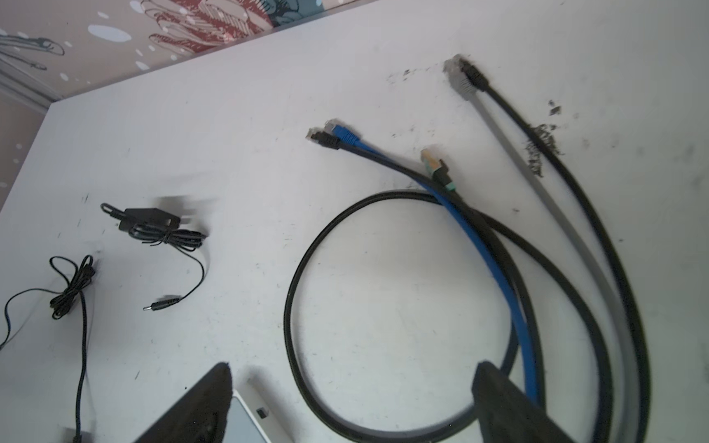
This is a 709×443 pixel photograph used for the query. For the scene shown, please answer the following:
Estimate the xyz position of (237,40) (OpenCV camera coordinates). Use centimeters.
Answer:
(-19.4, -27.9, 45.2)

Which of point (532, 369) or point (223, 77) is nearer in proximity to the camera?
point (532, 369)

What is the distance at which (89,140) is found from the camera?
1.519 feet

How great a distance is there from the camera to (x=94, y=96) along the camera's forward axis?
50.4cm

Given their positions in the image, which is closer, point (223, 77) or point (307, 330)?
point (307, 330)

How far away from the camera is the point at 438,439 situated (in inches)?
7.41

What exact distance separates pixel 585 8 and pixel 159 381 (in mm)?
525

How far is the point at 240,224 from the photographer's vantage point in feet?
0.996

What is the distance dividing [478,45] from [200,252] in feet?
1.171

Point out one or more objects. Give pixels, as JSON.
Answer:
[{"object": "blue cable", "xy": [486, 252]}]

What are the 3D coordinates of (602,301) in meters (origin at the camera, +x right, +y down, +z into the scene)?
(0.164, 0.050, 0.185)

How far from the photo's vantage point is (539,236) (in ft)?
0.685

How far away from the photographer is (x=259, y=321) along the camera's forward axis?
0.859 feet

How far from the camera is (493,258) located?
19.7cm

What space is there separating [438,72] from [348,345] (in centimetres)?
26.0

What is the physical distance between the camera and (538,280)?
0.201 meters

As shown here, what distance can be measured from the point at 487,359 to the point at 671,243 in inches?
5.48
